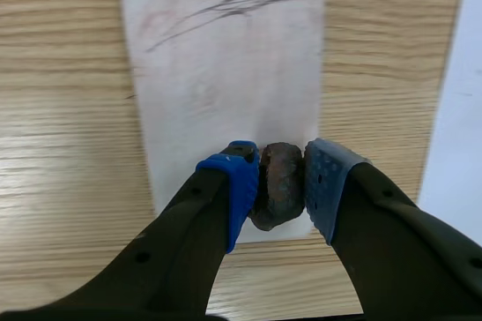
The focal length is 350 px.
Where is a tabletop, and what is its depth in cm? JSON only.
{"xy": [45, 113], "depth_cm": 12.0}
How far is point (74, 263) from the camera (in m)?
0.148
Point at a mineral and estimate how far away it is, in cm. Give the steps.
Position in the image: (275, 194)
Opposite edges: (260, 184), (303, 191)
Size in the image = √((303 - 260)² + (191 - 184)²) = 44 px
Physical size ≈ 1.7 cm
Depth = focal length × physical size / size in the image = 350 × 1.7 / 44 = 13.5 cm
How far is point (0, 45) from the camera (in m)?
0.110
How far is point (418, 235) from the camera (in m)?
0.083
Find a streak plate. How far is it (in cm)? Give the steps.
Position in the image: (230, 86)
Opposite edges: (136, 92), (319, 78)
Size in the image = √((319 - 136)² + (92 - 78)²) = 184 px
Physical size ≈ 5.7 cm
Depth = focal length × physical size / size in the image = 350 × 5.7 / 184 = 10.8 cm
